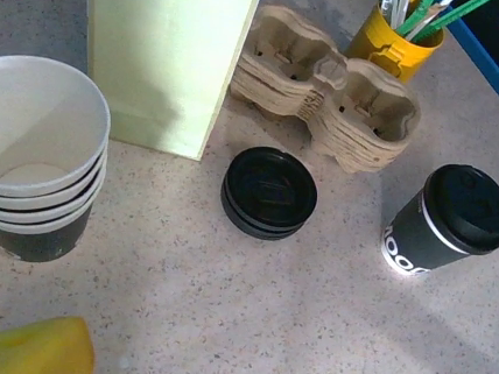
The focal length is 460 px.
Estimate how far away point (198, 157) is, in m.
0.455
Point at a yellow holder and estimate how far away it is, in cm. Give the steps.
Position in the image: (378, 44)
Opposite edges: (362, 27), (427, 58)
Size in the image = √((427 - 362)² + (58 - 27)²) = 72 px
True size ≈ 8.6 cm
Depth = focal length × true size / size in the image = 460 × 8.6 / 72 = 54.9 cm
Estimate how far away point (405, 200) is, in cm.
54.0
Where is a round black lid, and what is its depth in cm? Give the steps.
Position in the image: (272, 189)
Opposite edges: (238, 155), (304, 221)
Size in the image = √((304 - 238)² + (221 - 155)²) = 93 px
True size ≈ 8.8 cm
Depth = focal length × true size / size in the image = 460 × 8.8 / 93 = 43.5 cm
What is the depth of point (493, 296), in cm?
51.7
